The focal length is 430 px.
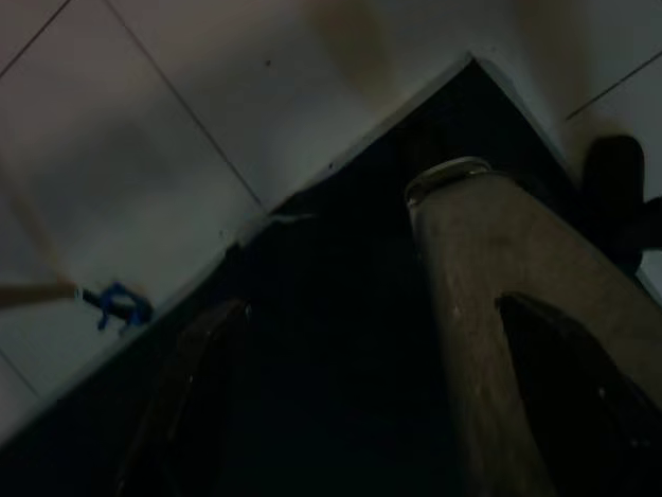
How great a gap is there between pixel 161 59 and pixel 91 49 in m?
0.096

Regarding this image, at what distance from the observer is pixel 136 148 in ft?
1.926

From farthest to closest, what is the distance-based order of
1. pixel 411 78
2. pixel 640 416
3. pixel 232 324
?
1. pixel 411 78
2. pixel 232 324
3. pixel 640 416

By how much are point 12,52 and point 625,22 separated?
792 millimetres

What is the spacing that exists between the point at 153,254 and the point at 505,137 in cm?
50.4

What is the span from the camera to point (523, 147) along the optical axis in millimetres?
557

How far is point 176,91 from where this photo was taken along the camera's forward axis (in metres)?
0.569

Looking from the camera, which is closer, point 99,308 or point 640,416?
point 640,416

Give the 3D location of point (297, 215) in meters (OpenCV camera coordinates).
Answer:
(-0.046, -0.044, 0.579)

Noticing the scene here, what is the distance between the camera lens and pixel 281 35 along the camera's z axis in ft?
1.774

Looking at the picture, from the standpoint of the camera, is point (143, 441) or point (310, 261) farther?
point (310, 261)

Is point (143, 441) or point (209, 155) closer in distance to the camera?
point (143, 441)

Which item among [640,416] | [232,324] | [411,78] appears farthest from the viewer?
[411,78]

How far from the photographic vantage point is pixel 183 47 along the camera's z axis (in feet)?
1.821

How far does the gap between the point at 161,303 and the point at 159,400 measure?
0.587 metres

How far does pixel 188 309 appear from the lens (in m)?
0.614

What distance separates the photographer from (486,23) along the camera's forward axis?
20.73 inches

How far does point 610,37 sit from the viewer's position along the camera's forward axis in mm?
525

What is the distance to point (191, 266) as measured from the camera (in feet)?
1.984

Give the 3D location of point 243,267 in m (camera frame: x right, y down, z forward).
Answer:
(-0.121, 0.026, 0.596)

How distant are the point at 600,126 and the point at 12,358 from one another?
2.946ft

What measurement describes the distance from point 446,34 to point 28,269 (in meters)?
0.665

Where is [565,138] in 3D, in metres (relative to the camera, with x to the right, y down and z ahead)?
(0.301, -0.142, 0.550)
